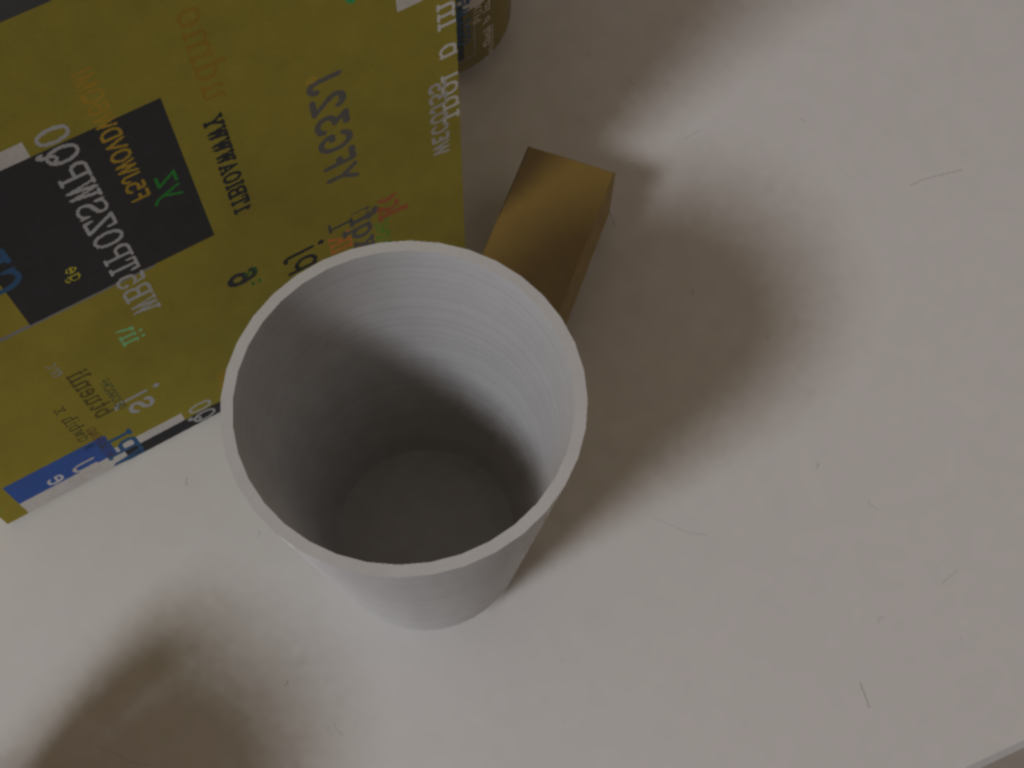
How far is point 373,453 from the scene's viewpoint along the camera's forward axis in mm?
398

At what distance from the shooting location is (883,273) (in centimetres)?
44.3

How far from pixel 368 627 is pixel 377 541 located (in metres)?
0.027

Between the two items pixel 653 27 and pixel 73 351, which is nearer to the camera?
pixel 73 351

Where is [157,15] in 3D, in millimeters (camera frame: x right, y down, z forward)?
(-74, -77, 258)

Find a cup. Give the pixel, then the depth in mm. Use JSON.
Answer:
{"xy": [406, 424], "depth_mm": 392}

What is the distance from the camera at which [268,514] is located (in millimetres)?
287

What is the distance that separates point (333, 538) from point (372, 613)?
0.093ft

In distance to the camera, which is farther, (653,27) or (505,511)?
(653,27)

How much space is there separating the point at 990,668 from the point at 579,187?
205 millimetres

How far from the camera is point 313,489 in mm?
368

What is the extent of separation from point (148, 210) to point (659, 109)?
22.8 centimetres

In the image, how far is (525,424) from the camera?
1.168ft

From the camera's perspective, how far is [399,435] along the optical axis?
0.397 m

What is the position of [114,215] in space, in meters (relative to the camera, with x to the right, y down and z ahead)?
(-0.098, -0.041, 0.303)

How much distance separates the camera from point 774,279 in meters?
0.441

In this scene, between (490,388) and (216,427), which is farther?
(216,427)

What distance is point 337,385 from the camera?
0.356 metres
